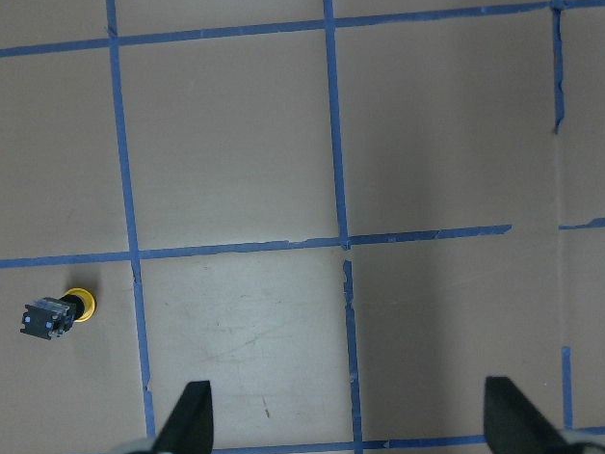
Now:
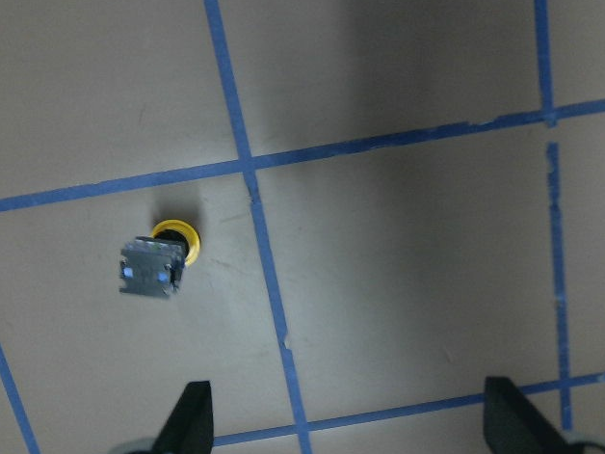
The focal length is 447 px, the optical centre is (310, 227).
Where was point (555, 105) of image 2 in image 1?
[349, 235]
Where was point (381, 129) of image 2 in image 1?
[227, 241]
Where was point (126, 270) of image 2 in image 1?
[27, 318]
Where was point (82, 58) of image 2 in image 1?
[36, 177]
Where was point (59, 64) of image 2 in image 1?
[21, 179]
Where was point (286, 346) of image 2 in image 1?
[148, 389]
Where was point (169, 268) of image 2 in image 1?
[54, 320]
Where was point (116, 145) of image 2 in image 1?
[49, 233]
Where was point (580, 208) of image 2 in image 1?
[367, 310]
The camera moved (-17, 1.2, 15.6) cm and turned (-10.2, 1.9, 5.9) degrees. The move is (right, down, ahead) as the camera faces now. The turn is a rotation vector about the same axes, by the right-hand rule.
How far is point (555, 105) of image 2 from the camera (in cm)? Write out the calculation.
Same point in image 1: (349, 235)
Lens distortion: small
With the camera's turn undone = (349, 235) rotated by (10.2, -1.9, -5.9) degrees = (331, 152)
Shift in x = 331 - 555 = -224 px
Pixels from centre = 331 - 310 = 21 px
Depth = (focal length · move right - pixels from centre · move ahead) / shift = (447 · (-17) - 21 · 15.6) / (-224) = (-7599 - 327.6) / (-224) = -7926.6 / (-224) = 35.4 cm
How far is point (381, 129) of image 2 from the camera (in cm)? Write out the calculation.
Same point in image 1: (227, 241)
Lens distortion: small
With the camera's turn undone = (227, 241) rotated by (10.2, -1.9, -5.9) degrees = (209, 170)
Shift in x = 209 - 381 = -172 px
Pixels from centre = 209 - 310 = -101 px
Depth = (focal length · move right - pixels from centre · move ahead) / shift = (447 · (-17) - (-101) · 15.6) / (-172) = (-7599 - (-1575.6)) / (-172) = -6023.4 / (-172) = 35.0 cm
